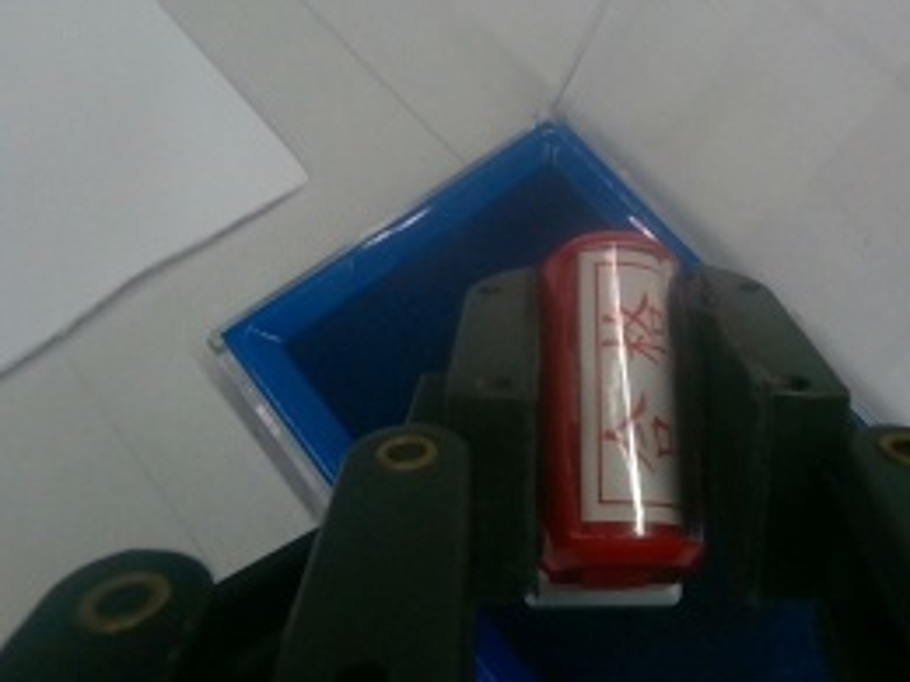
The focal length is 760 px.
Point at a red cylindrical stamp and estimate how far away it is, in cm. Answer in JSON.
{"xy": [621, 543], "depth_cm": 8.2}
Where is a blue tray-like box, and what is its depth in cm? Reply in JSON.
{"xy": [330, 351], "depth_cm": 14.2}
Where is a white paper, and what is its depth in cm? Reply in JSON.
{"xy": [36, 148], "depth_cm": 17.2}
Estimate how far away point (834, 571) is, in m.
0.073
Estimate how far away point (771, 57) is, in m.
0.203
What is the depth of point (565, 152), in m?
0.162
